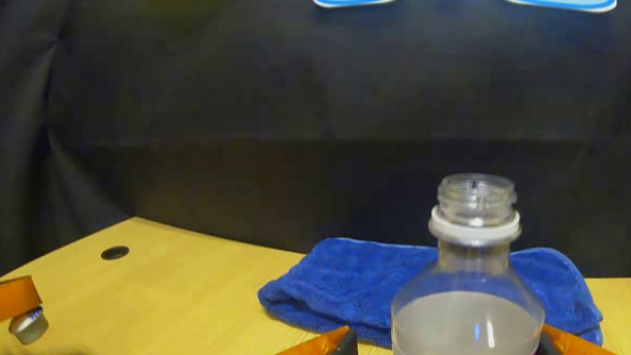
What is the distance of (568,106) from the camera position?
26.2 cm

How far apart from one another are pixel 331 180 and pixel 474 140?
0.558 feet

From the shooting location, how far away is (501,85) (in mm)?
287

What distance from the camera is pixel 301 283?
301mm

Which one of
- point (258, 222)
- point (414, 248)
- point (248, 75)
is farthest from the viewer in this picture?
point (258, 222)

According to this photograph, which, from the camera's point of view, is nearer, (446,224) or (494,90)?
(446,224)

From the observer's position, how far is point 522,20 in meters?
0.261

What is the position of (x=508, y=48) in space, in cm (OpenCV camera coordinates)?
(18.2, -15.4, 27.5)

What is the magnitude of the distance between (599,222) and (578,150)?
104 millimetres

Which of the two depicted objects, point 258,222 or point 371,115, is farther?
point 258,222

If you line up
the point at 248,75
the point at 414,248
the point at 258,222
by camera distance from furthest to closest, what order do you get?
the point at 258,222, the point at 248,75, the point at 414,248

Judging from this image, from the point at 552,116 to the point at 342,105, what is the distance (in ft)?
0.745

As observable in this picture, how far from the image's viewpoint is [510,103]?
28.8 cm

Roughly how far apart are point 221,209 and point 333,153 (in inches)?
8.61

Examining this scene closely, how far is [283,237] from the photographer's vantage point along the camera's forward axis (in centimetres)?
46.1

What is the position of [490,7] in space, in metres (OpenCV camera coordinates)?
(0.161, -0.206, 0.272)

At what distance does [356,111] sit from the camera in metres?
0.359

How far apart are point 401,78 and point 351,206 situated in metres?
0.176

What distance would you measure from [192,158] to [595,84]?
53.8 centimetres

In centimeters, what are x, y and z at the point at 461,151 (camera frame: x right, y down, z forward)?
(15.0, -3.2, 32.2)

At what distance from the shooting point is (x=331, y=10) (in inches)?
13.60

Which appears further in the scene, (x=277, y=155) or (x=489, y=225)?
(x=277, y=155)

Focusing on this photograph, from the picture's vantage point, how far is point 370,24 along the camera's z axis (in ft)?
1.084
